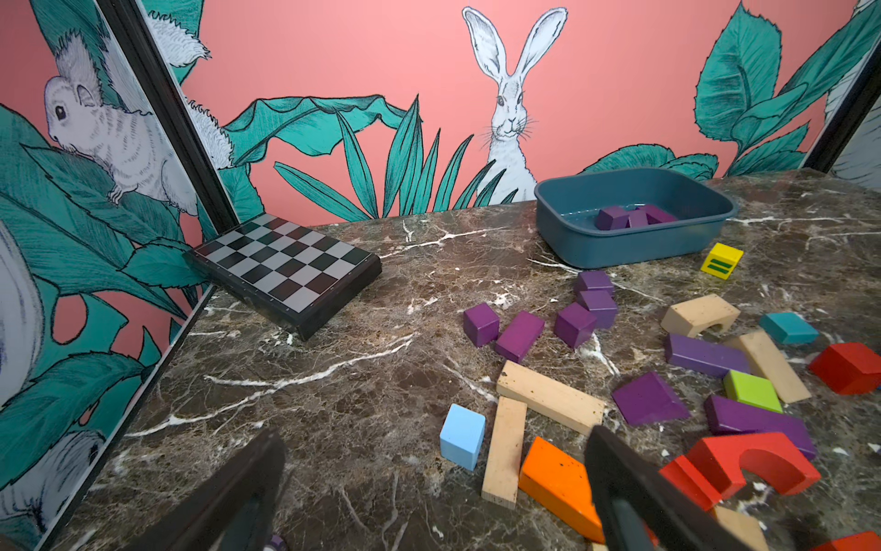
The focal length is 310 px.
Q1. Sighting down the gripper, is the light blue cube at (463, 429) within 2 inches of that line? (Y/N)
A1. N

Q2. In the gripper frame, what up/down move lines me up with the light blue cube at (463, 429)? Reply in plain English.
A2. You'd move 5.0 inches down.

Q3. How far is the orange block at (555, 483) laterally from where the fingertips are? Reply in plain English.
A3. Maybe 3.3 inches to the right.

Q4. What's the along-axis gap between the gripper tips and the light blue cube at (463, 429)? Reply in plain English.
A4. Still 3.9 inches.

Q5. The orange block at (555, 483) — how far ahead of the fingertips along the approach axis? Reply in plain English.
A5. 2.5 inches.

